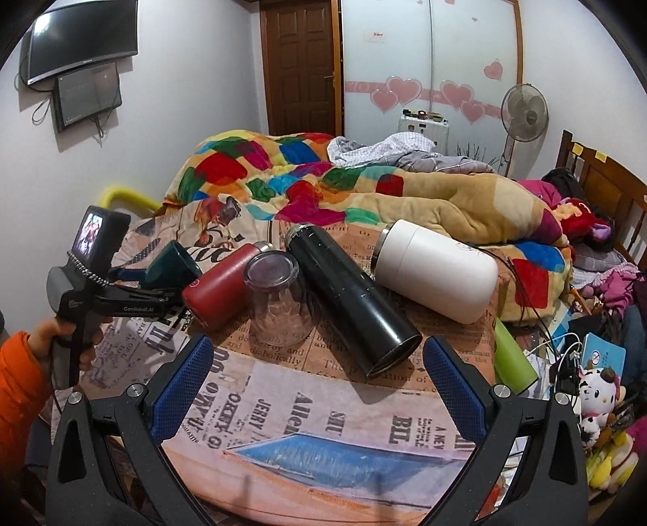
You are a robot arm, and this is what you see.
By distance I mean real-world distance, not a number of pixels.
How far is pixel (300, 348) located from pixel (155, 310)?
Estimated: 6.7 in.
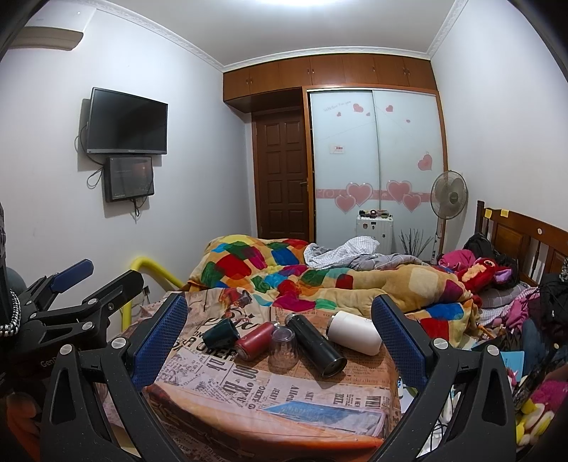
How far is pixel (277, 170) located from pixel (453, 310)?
Estimated: 109.6 in.
